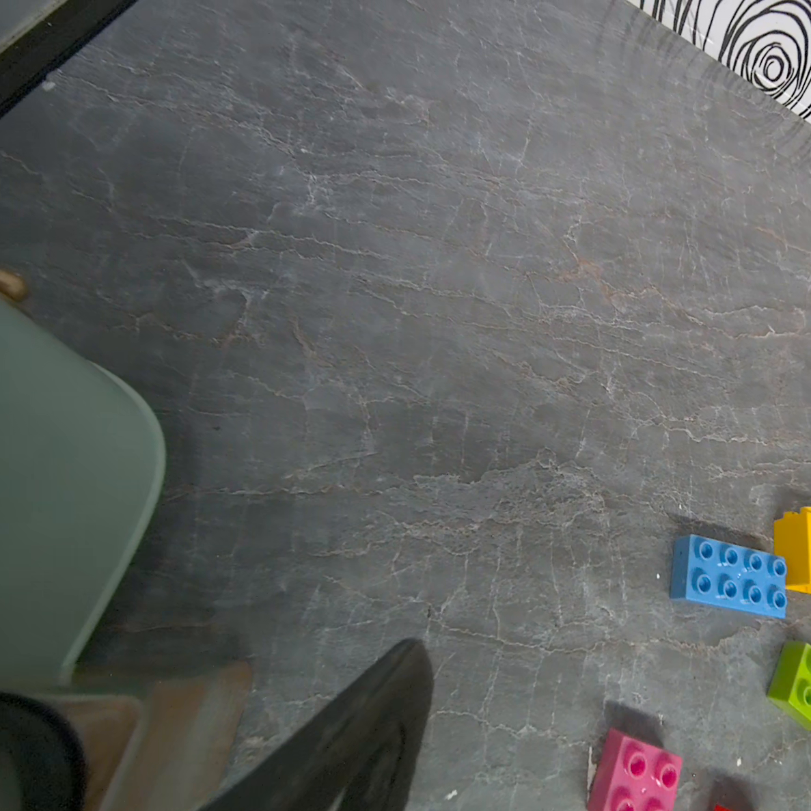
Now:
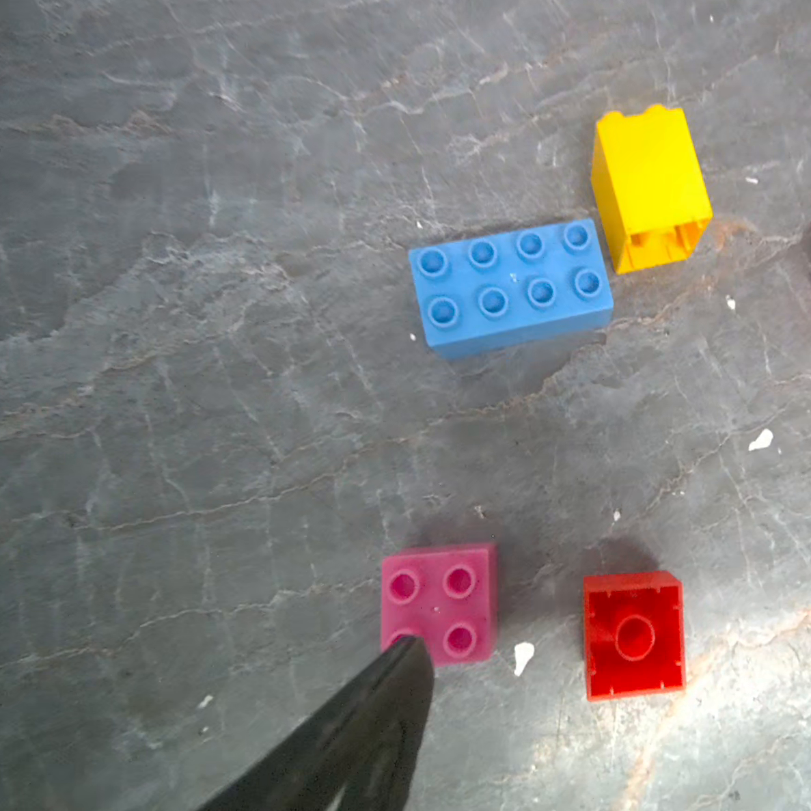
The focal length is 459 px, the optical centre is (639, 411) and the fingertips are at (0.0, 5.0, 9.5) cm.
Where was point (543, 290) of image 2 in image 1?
[755, 592]
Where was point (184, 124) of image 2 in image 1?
[583, 394]
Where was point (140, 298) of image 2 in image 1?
[524, 482]
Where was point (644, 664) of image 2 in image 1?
out of view
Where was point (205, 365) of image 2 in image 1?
[542, 541]
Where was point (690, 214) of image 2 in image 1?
out of view
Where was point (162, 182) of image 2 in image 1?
[560, 421]
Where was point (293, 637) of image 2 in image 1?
[523, 766]
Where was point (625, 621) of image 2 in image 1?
out of view
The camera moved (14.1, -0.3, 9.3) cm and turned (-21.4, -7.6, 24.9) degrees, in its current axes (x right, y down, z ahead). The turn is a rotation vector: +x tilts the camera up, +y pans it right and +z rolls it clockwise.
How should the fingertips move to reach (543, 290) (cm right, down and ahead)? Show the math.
In image 1: (755, 592)
Lens distortion: small
Without the rotation = (755, 592) rotated by (21.4, 7.6, -24.9) degrees = (843, 344)
Shift in x = 843 - 543 = 300 px
Pixels from centre = 843 - 639 = 204 px
Depth = (focal length * move right - pixels from centre * move ahead) / shift = (459 * 14.1 - 204 * 9.3) / 300 = (6471.9 - 1897.2) / 300 = 4574.7 / 300 = 15.2 cm
Right of the camera ≈ -3.2 cm
Down from the camera ≈ -3.8 cm
Offset = (right, down, depth) - fingertips = (-3.2, -3.8, 15.2) - (0.0, 5.0, 9.5) = (-3.2, -8.8, 5.7) cm
Between the fingers? no
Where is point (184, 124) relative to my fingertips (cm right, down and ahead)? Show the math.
In image 1: (583, 394)
Lens distortion: small
Without the rotation = (583, 394) rotated by (21.4, 7.6, -24.9) degrees = (600, 232)
Shift in x = 600 - 184 = 416 px
Pixels from centre = 600 - 639 = -39 px
Depth = (focal length * move right - pixels from centre * move ahead) / shift = (459 * 14.1 - (-39) * 9.3) / 416 = (6471.9 - (-362.7)) / 416 = 6834.6 / 416 = 16.4 cm
Right of the camera ≈ -16.3 cm
Down from the camera ≈ -9.7 cm
Offset = (right, down, depth) - fingertips = (-16.3, -9.7, 16.4) - (0.0, 5.0, 9.5) = (-16.3, -14.7, 6.9) cm
Between the fingers? no
